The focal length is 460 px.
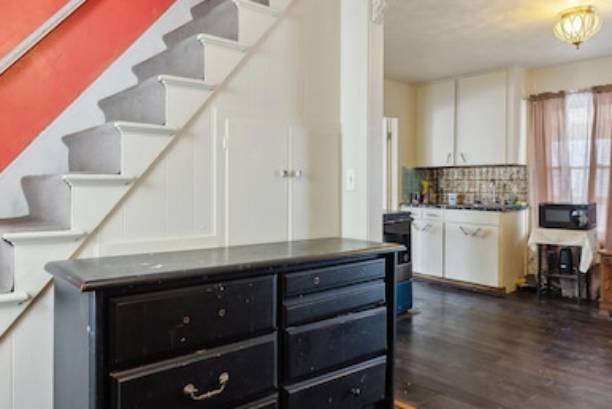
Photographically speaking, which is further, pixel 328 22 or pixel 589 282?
pixel 589 282

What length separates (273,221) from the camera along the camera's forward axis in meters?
2.43

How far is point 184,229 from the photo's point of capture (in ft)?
6.92

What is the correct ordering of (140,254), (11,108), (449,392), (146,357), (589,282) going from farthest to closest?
(589,282) → (449,392) → (11,108) → (140,254) → (146,357)

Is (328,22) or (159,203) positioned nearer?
(159,203)

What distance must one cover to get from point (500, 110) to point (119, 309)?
4.97 m

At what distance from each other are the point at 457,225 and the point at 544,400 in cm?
288

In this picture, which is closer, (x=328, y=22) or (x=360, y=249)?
(x=360, y=249)

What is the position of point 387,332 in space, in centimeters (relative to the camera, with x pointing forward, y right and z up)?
(230, 40, -62)

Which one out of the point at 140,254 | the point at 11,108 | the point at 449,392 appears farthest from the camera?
the point at 449,392

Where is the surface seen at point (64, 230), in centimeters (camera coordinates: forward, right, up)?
(177, -93, -10)

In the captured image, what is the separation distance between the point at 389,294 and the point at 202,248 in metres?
0.94

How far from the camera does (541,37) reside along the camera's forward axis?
162 inches

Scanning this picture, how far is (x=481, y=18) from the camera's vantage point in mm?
3608

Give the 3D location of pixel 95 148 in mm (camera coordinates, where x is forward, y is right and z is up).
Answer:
(2060, -943, 256)

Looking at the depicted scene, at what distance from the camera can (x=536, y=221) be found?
5.27m

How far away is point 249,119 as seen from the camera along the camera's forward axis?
2301mm

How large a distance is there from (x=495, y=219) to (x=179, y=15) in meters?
3.85

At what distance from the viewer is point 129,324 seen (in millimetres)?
1505

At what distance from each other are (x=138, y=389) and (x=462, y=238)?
14.6 ft

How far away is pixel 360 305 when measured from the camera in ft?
7.10

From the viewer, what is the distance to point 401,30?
3.94 m

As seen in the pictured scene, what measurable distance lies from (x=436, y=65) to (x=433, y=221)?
183 cm
